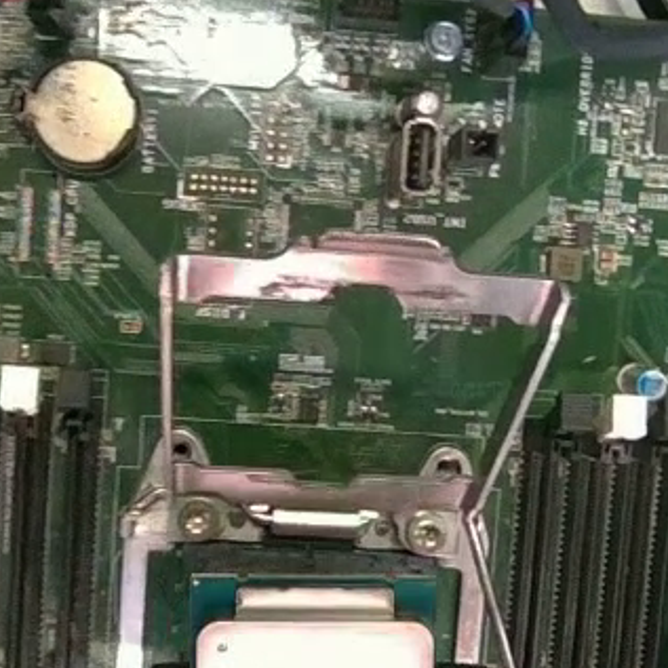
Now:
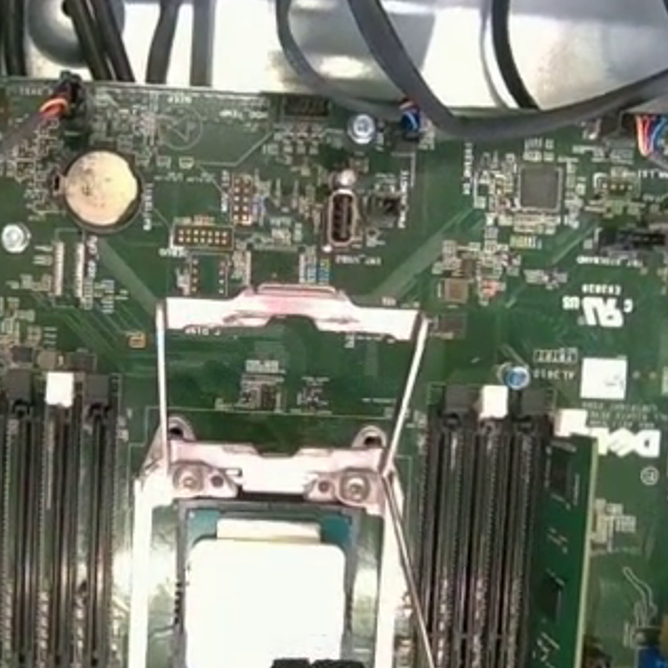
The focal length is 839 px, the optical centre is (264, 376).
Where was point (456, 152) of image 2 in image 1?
[569, 77]
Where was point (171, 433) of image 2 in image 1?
[176, 452]
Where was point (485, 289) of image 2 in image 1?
[604, 264]
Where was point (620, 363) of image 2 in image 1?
out of view
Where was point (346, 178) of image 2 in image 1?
[425, 103]
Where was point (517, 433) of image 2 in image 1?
[653, 460]
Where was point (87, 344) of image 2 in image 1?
[62, 329]
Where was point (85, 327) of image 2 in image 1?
[60, 305]
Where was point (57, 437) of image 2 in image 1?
[18, 455]
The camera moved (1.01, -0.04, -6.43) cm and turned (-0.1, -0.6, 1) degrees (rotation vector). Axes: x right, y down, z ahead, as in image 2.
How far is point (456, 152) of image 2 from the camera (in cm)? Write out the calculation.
Same point in image 1: (569, 77)
Lens distortion: small
Corrected for the turn = (569, 77) rotated by (0.1, 0.6, -1) degrees = (574, 69)
Disparity in x = 574 - 456 = 118 px
Pixels from centre = 574 - 264 = 310 px
Depth = (focal length × move right - pixels from centre × move ahead) / disparity = (839 × 1.01 - 310 × (-6.43)) / 118 = (847.39 - (-1993.3)) / 118 = 2840.69 / 118 = 24.1 cm
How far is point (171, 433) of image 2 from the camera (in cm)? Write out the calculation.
Same point in image 1: (176, 452)
Lens distortion: small
Corrected for the turn = (176, 452) rotated by (0.1, 0.6, -1) degrees = (186, 452)
Disparity in y = 452 - 433 = 19 px
Pixels from centre = 452 - 376 = 76 px
Depth = (focal length × move down - pixels from centre × move ahead) / disparity = (839 × (-0.04) - 76 × (-6.43)) / 19 = (-33.56 - (-488.68)) / 19 = 455.12 / 19 = 24.0 cm
